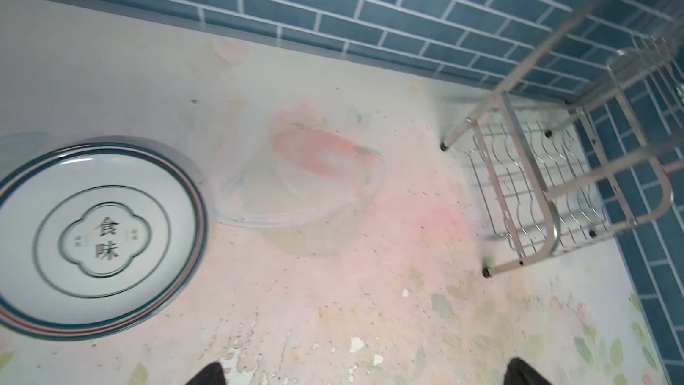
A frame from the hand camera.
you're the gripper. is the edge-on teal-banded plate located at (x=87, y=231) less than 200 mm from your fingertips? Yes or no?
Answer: no
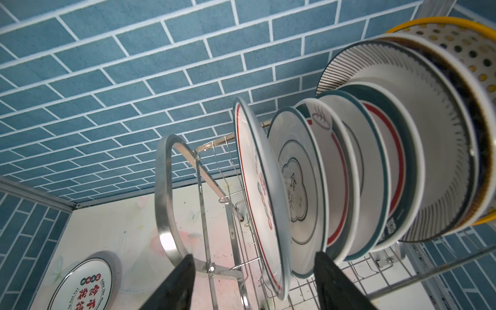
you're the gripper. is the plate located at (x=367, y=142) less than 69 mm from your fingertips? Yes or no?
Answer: no
